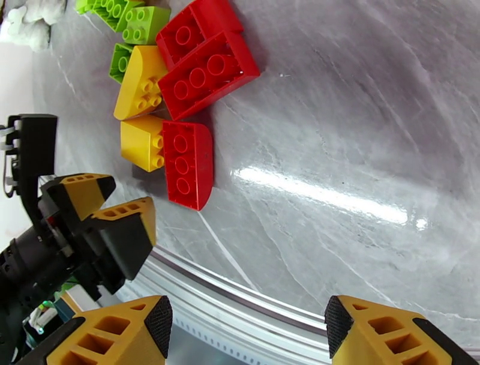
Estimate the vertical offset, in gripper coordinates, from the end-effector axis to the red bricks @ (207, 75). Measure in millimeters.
It's 78 millimeters up in the gripper's frame.

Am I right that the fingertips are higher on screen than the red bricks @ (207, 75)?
No.

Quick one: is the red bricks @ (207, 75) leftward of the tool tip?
Yes.

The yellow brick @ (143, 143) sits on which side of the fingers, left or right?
It's left for the yellow brick @ (143, 143).

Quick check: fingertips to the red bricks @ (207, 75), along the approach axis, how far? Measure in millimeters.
About 96 millimeters, forward only.

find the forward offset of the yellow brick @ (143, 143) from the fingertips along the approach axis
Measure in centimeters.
Roughly 11.1 centimeters.

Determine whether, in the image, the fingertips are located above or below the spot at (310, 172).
The fingertips appear below the spot at (310, 172) in the image.

